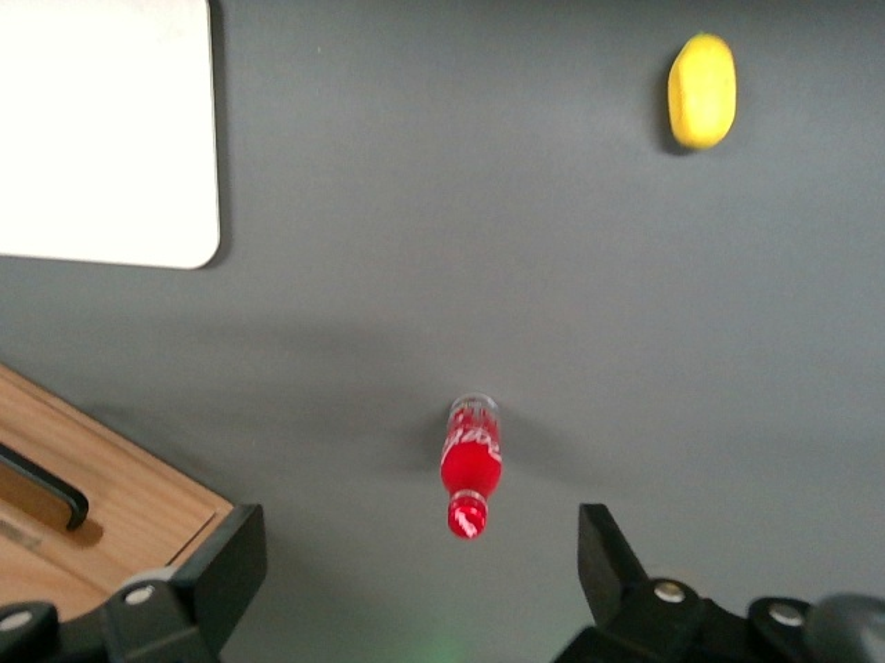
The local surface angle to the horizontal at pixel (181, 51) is 1°.
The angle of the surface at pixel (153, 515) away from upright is 1°.
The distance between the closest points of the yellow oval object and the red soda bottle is 28.6 centimetres.
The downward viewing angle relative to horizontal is 75°.
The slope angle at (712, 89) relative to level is 5°.
